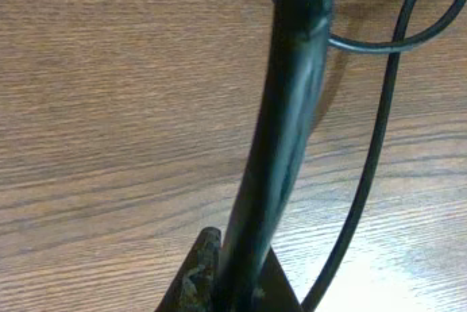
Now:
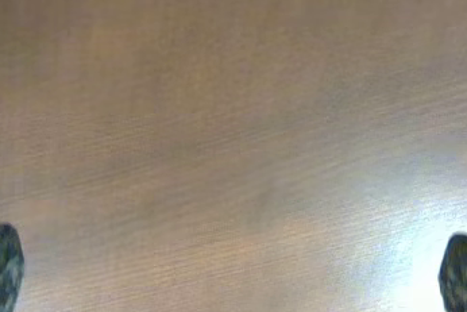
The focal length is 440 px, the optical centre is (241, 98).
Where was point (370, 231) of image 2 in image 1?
[298, 231]
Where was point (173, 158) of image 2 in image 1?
[119, 139]
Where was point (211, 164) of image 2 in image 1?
[156, 150]
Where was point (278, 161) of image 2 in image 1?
[223, 155]
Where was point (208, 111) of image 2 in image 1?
[161, 97]
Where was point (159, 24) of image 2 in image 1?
[124, 2]
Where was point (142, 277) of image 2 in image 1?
[68, 258]
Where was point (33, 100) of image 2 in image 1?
out of view
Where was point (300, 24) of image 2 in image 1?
[261, 26]
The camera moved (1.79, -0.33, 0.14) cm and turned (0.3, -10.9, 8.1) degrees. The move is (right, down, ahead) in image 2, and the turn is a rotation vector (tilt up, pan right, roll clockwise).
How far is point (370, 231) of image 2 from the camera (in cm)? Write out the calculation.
Same point in image 1: (298, 231)
Lens distortion: small
With the camera's turn undone = (298, 231) rotated by (-0.3, 10.9, -8.1) degrees = (406, 224)
Parallax in x = 406 - 370 = 36 px
Pixels from centre = 406 - 241 = 165 px
Depth = (focal length * move right - pixels from centre * move ahead) / parallax = (440 * 1.79 - 165 * 0.14) / 36 = (787.6 - 23.1) / 36 = 764.5 / 36 = 21.2 cm
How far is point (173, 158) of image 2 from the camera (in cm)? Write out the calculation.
Same point in image 1: (119, 139)
Lens distortion: small
With the camera's turn undone = (119, 139) rotated by (-0.3, 10.9, -8.1) degrees = (212, 150)
Parallax in x = 212 - 173 = 39 px
Pixels from centre = 212 - 241 = -29 px
Depth = (focal length * move right - pixels from centre * move ahead) / parallax = (440 * 1.79 - (-29) * 0.14) / 39 = (787.6 - (-4.06)) / 39 = 791.66 / 39 = 20.3 cm
